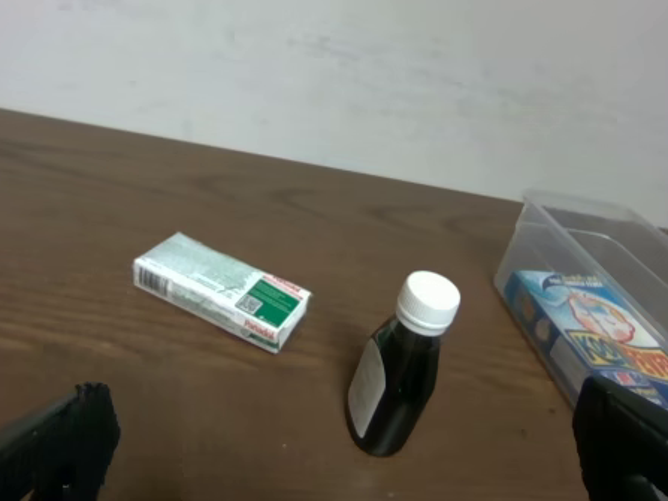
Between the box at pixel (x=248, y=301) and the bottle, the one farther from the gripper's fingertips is the box.
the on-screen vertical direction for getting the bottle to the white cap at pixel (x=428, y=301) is up
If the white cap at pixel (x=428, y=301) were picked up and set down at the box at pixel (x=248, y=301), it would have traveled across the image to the left.
